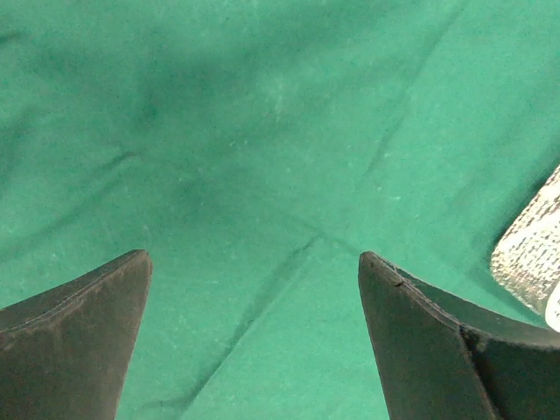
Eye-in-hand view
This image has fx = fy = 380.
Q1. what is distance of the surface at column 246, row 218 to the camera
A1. Approximately 0.257 metres.

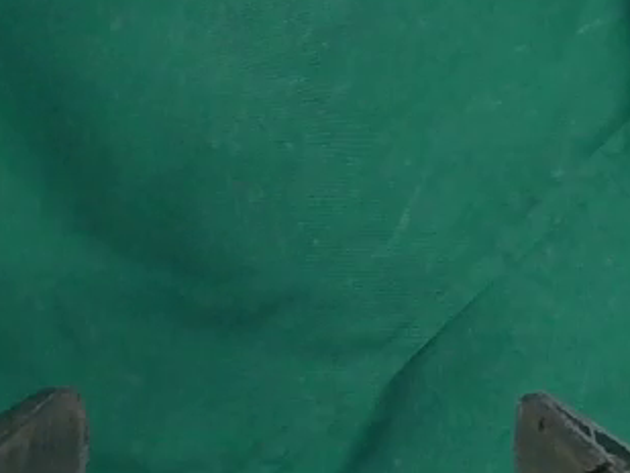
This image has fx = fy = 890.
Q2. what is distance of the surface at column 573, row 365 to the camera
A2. Approximately 0.290 metres.

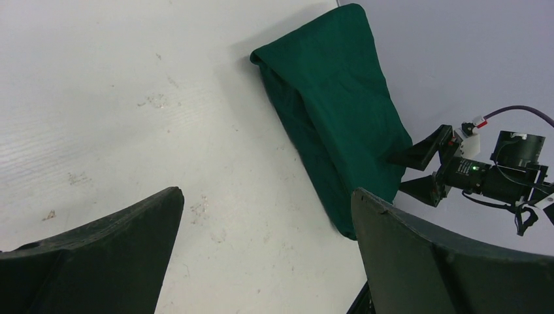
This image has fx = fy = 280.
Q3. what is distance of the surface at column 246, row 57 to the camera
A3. Approximately 0.442 metres.

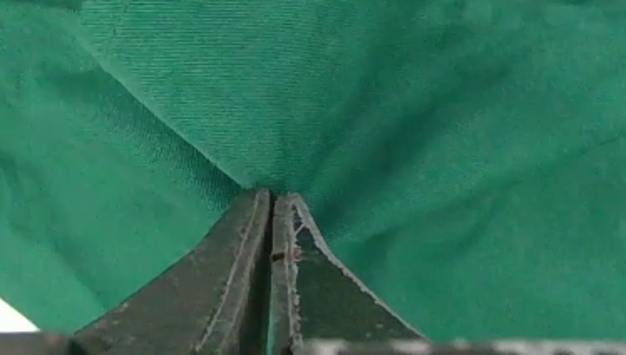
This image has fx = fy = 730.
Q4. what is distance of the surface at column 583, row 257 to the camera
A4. Approximately 0.245 metres.

